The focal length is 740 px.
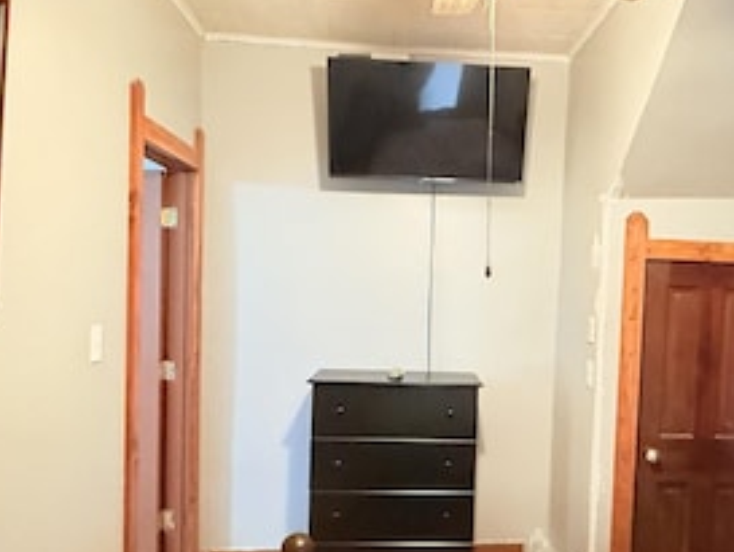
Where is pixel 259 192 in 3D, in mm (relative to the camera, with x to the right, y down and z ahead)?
(-482, -393, 3747)

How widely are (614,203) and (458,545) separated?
1646 mm

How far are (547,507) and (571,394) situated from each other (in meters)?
0.74

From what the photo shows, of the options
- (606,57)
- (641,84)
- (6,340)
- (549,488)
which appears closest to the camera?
(6,340)

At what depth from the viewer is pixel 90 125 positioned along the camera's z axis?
238 centimetres

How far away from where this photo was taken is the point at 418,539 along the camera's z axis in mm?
3255

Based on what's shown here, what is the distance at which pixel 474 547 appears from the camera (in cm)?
359

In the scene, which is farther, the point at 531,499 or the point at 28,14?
the point at 531,499

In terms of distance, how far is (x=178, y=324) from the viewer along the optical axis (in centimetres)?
351

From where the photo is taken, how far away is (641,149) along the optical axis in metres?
2.70

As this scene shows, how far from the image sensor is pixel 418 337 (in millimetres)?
3713

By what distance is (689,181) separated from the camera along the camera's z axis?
2790mm

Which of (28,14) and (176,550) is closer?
(28,14)

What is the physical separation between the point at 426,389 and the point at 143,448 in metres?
1.30

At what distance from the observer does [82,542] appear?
7.76 feet

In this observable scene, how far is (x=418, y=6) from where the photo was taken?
307 cm

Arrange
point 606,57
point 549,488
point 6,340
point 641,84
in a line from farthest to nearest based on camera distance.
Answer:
point 549,488, point 606,57, point 641,84, point 6,340

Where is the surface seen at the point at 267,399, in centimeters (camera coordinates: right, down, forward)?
(-46, 62, 377)

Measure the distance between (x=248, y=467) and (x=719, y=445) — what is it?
2231 mm

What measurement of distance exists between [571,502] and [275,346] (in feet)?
5.28

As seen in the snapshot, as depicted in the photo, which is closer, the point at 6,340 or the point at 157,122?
the point at 6,340

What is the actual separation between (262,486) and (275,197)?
4.67 ft

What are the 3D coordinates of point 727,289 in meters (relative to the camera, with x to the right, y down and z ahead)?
(1.49, 0.06, 2.85)
